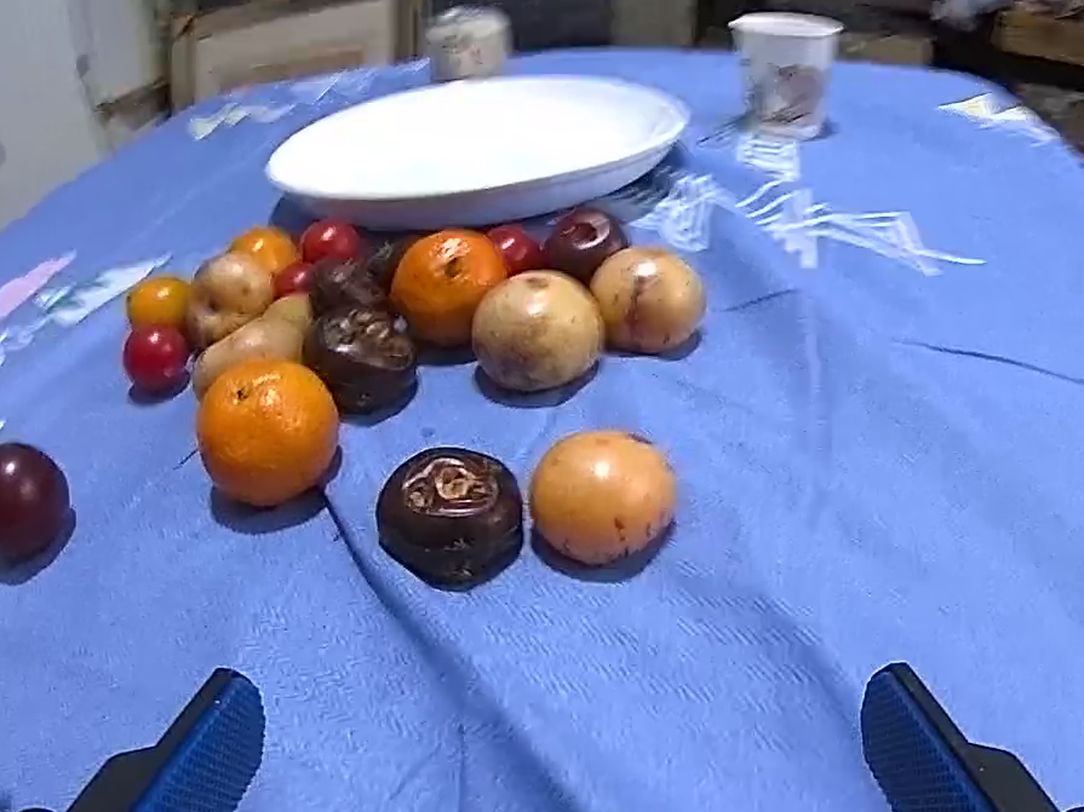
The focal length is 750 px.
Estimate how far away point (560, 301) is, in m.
0.26
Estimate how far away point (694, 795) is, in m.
0.15
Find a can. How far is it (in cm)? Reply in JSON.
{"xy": [468, 45], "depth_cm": 51.1}
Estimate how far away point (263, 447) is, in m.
0.21
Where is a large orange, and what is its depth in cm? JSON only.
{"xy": [268, 432], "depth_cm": 21.2}
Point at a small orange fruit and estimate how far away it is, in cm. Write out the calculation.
Location: (604, 495)
Opposite edges: (528, 499), (676, 499)
Size in pixels = 676 - 528 = 148 px
Actual size ≈ 4.0 cm
Depth = focal length · actual size / size in pixels = 750 · 4.0 / 148 = 20.3 cm
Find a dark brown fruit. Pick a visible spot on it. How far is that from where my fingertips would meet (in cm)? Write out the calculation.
Where the fingertips would meet: at (571, 669), depth ≈ 12.9 cm
Dark brown fruit: at (449, 513), depth ≈ 19.7 cm
Ahead = object depth - fingertip depth = 19.7 - 12.9 = 6.8 cm
Right of the fingertips ≈ -3.2 cm
Down from the fingertips ≈ -2.3 cm
Total distance = √(ahead² + right² + down²) = √(6.8² + (-3.2)² + (-2.3)²) = 7.9 cm
